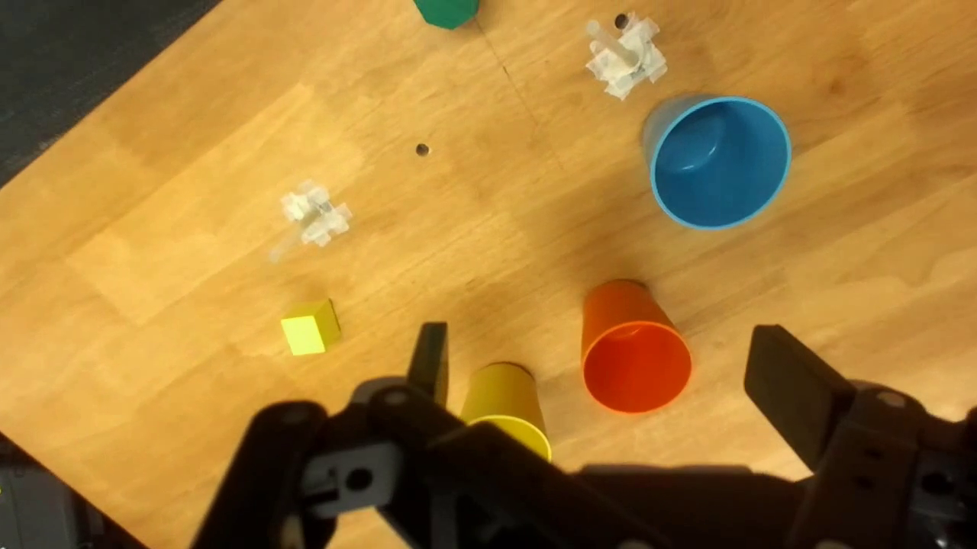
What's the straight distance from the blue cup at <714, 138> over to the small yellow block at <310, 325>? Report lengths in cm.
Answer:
33.2
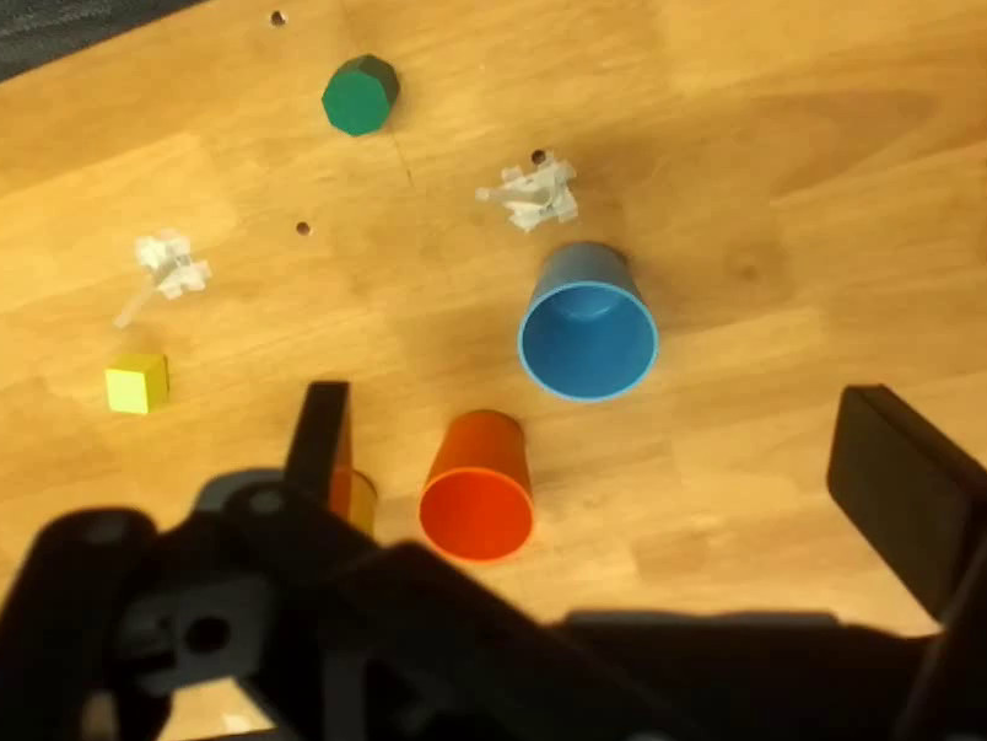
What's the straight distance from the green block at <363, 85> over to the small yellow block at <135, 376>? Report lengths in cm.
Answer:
27.0
